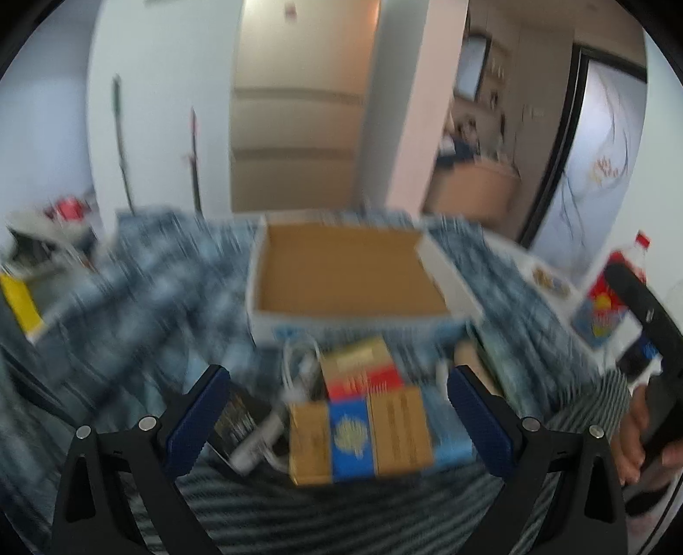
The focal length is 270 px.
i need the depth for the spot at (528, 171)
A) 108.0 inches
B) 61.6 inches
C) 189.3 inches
B
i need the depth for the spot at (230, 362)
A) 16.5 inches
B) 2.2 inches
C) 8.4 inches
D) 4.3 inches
C
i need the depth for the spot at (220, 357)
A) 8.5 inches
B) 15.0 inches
A
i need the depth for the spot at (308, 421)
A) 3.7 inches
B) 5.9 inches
B
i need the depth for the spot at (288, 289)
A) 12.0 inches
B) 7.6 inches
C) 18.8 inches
A
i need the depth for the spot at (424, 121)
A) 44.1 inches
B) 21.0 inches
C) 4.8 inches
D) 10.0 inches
A
